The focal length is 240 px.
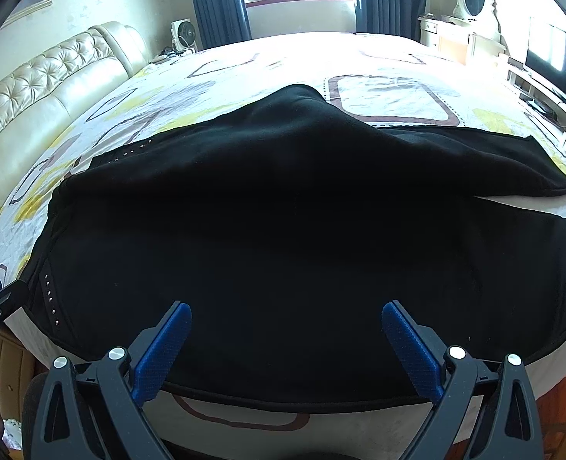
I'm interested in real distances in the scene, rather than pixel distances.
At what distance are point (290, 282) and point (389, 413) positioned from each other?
10.3 cm

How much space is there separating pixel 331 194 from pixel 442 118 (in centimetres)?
25.4

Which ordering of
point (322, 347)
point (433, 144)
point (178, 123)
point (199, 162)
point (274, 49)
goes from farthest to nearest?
point (274, 49)
point (178, 123)
point (199, 162)
point (433, 144)
point (322, 347)

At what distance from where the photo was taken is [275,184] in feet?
0.588

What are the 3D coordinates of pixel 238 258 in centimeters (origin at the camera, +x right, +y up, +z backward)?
(-3.0, -1.9, -15.9)

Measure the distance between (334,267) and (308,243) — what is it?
0.025m

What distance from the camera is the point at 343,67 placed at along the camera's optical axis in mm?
443

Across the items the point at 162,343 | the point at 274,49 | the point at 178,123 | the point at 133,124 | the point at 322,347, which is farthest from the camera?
the point at 274,49

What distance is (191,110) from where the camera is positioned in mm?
372

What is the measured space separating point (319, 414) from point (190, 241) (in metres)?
0.148

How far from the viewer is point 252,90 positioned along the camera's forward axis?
0.388 metres

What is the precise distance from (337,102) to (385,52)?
575 millimetres

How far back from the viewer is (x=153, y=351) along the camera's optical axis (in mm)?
69

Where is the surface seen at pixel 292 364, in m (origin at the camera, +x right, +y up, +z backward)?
(0.005, -0.073, -0.114)

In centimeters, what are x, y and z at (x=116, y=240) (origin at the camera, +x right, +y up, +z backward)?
(-15.6, -0.9, -18.2)

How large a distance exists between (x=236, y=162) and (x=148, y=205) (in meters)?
0.099

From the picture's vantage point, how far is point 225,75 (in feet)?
1.694

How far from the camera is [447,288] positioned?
12.4cm

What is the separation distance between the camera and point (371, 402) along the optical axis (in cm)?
9.6

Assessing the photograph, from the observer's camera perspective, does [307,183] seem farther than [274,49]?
No

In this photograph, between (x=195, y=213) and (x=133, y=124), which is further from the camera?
(x=133, y=124)

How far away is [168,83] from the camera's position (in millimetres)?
623

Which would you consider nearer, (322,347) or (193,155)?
(322,347)
